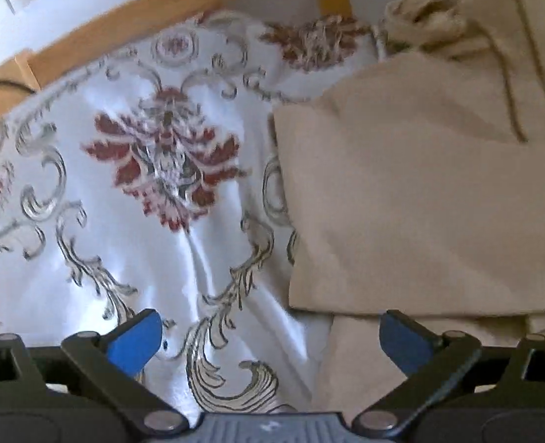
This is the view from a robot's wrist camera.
[request] Find which of pixel (414,303) and pixel (243,80) lies farther from the camera.
[reply] Pixel (243,80)
[request] How far are the floral bedsheet at (148,199) and pixel (302,202) from each other? Write null for anything that's not in the picture.
[reply] 117 mm
[request] Do you have the beige hooded jacket in sight? Reply YES or NO.
[reply] YES
[request] Give the depth of pixel (1,65) relative to the camera.
[reply] 433 mm
